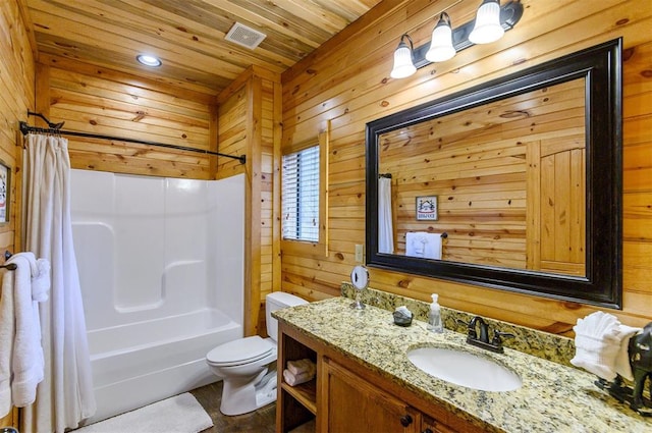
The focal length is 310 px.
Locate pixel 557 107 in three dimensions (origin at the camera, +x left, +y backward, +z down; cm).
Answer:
(-89, -118, -42)

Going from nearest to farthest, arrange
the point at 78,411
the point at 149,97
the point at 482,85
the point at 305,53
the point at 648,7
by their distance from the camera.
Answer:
1. the point at 648,7
2. the point at 482,85
3. the point at 78,411
4. the point at 305,53
5. the point at 149,97

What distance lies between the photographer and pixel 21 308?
1.39m

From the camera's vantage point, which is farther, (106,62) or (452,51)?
(106,62)

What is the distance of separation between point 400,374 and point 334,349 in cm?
34

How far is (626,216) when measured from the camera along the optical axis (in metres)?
1.02

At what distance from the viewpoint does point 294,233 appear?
8.82ft

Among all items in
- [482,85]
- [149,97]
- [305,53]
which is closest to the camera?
[482,85]

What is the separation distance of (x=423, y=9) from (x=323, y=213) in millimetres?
1397

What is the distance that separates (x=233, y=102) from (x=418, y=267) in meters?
2.45

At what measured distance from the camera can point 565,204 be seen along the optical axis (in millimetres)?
1151

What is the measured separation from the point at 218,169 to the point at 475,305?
9.16ft

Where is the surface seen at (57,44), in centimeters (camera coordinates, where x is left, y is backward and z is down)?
(205, -234, -131)

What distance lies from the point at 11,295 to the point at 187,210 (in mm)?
1857

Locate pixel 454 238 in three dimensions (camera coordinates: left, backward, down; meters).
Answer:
(-0.63, -1.50, 0.11)

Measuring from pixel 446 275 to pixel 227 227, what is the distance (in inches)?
84.7

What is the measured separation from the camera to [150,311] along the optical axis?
291 cm

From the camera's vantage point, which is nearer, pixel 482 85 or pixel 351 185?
pixel 482 85

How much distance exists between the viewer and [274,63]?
8.70ft

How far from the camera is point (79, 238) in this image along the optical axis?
2633mm

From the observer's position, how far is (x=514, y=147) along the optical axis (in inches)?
50.8

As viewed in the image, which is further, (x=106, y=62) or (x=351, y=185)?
(x=106, y=62)

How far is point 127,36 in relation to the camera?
225 centimetres
